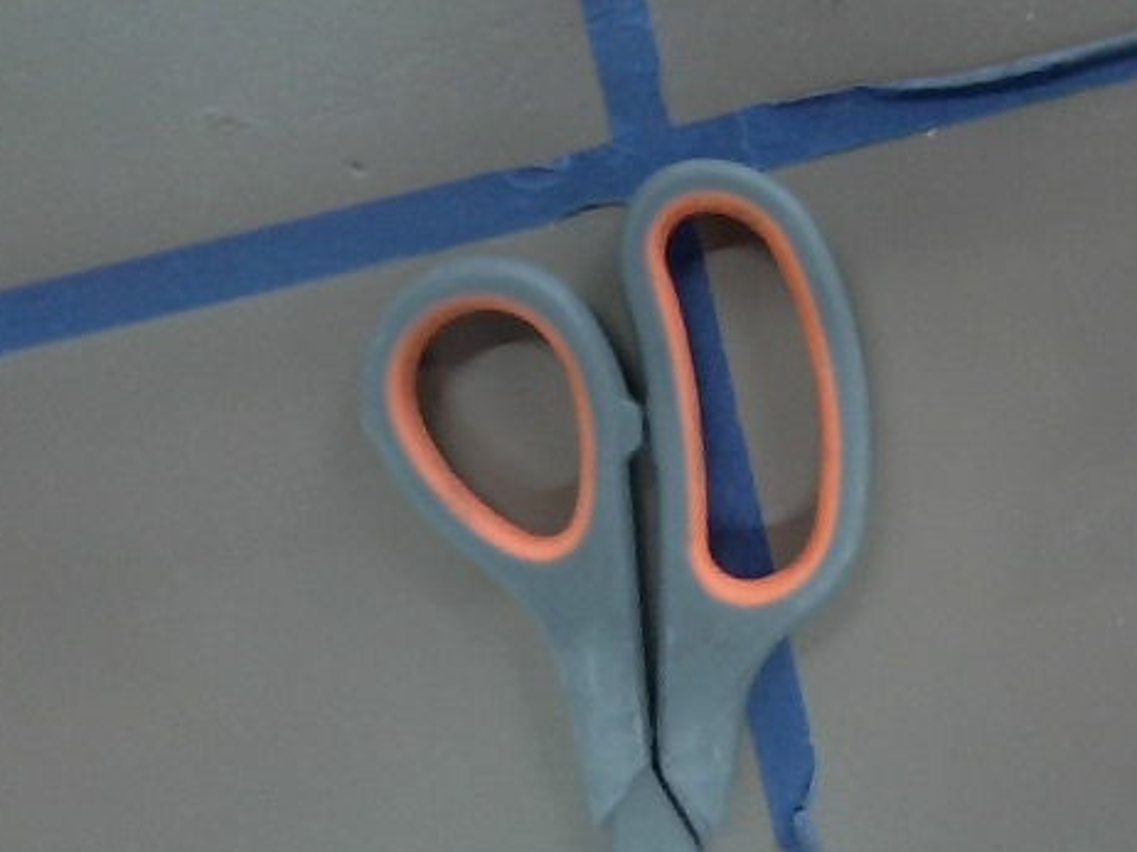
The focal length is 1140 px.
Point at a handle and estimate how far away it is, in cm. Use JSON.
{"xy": [727, 621], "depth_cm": 18.1}
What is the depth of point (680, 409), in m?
0.180
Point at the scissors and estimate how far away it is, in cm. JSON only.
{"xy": [655, 693], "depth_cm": 18.8}
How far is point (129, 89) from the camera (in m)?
0.181
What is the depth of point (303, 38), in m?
0.179
